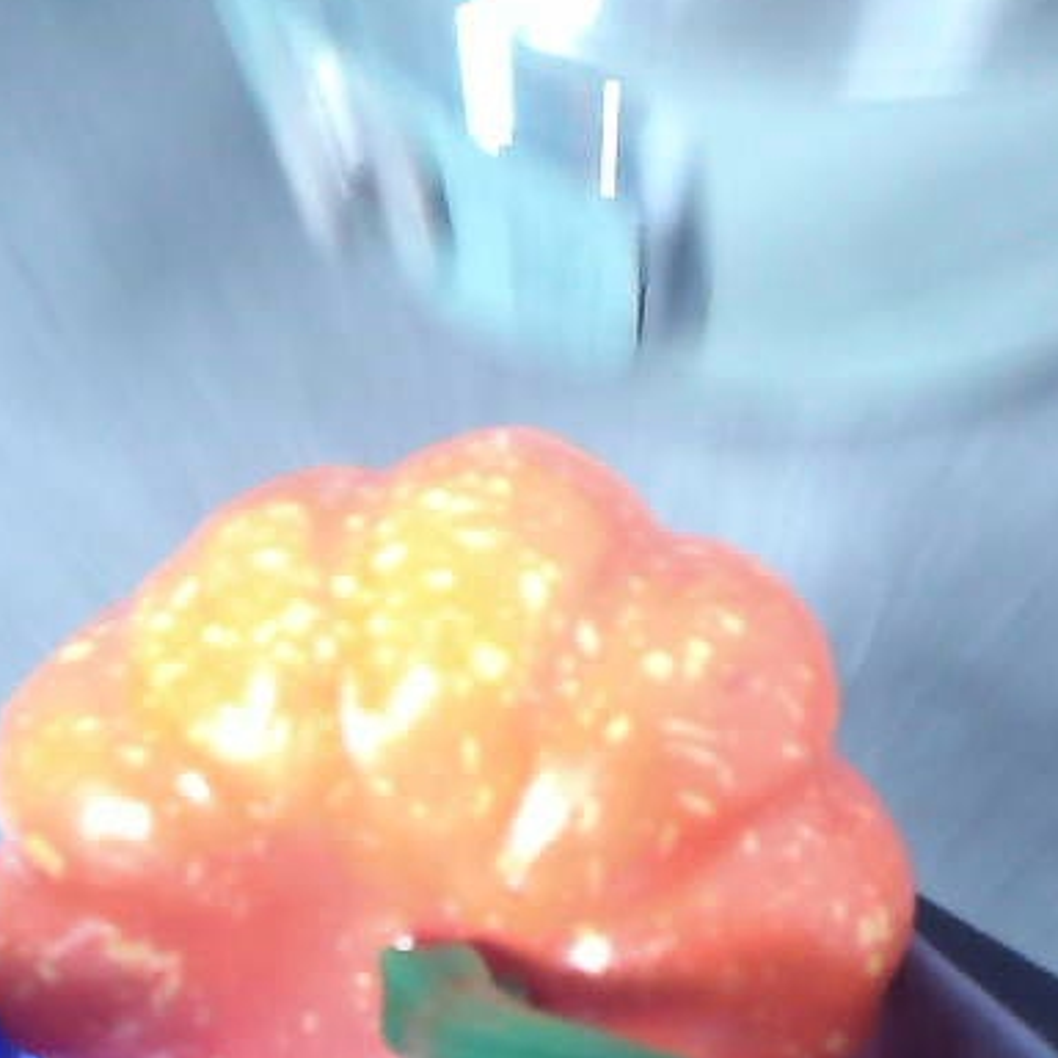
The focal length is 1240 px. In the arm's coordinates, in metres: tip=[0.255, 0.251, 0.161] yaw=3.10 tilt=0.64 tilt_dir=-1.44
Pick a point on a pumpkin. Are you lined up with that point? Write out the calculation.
Pumpkin: at (453, 863)
Where the gripper would land if lowered straight down: (428, 877)
Gap right in the image ≈ 0.006 m
Gap up in the image ≈ -0.003 m
Image right, in the arm's axes = (cos(yaw), sin(yaw)) = (cos(3.10), sin(3.10)) = (-0.999, 0.042)
Image up, in the arm's axes = (-sin(yaw), cos(yaw)) = (-0.042, -0.999)
Move = gap right × image right + gap up × image up = 0.006 × (-0.999, 0.042) + (-0.003) × (-0.042, -0.999) = (-0.006, 0.003) m
Goal = tip + move = (0.255, 0.251) + (-0.006, 0.003) = (0.249, 0.254) m
Distance to move = √((-0.006)² + 0.003²) = 0.007 m
Lined up (within 0.02 m)? 0.007 < 0.02, so yes
